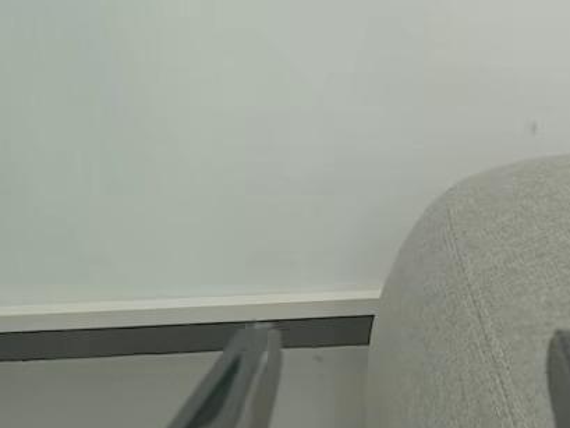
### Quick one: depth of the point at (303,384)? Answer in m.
about 0.704 m

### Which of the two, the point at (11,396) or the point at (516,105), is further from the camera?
the point at (11,396)

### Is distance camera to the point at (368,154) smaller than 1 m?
yes

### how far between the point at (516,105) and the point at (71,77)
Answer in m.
about 0.376 m

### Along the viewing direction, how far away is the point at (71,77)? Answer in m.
about 0.614 m

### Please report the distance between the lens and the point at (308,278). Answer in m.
about 0.707 m

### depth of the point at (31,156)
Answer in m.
about 0.651 m

